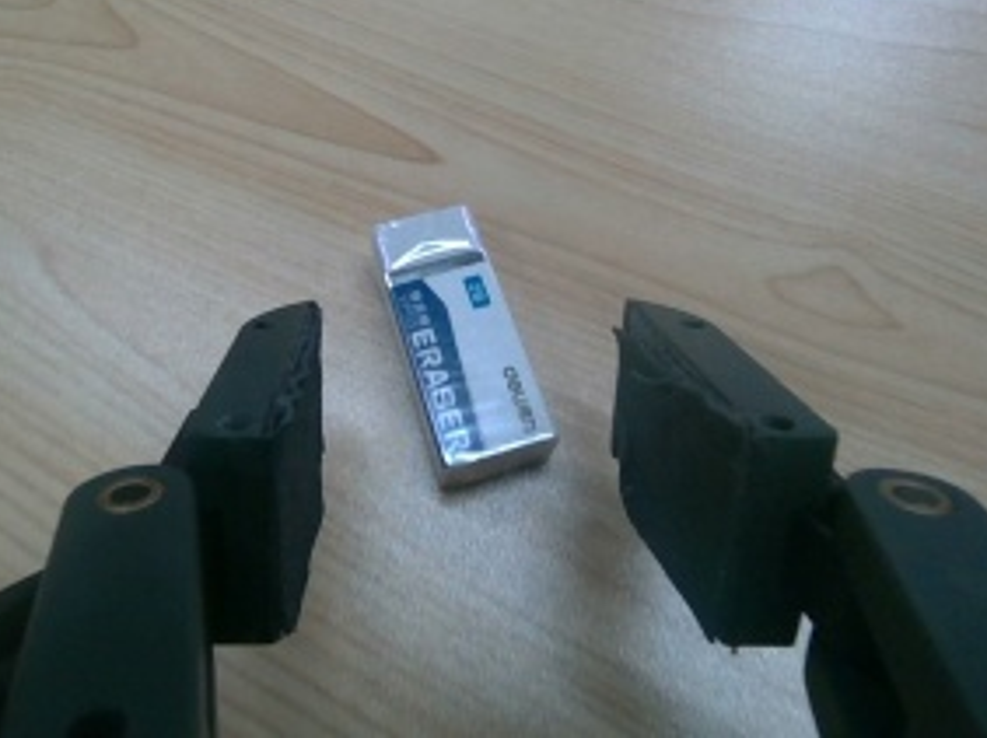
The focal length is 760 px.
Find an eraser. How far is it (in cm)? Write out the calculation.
Position in the image: (463, 341)
Endpoints: (429, 210), (502, 473)
Size in the image = √((502 - 429)² + (473 - 210)²) = 273 px
Physical size ≈ 4.5 cm
Distance from the camera = focal length · physical size / size in the image = 760 · 4.5 / 273 = 12.5 cm
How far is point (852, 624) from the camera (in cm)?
6.4
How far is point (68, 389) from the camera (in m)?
0.127
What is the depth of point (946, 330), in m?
0.128
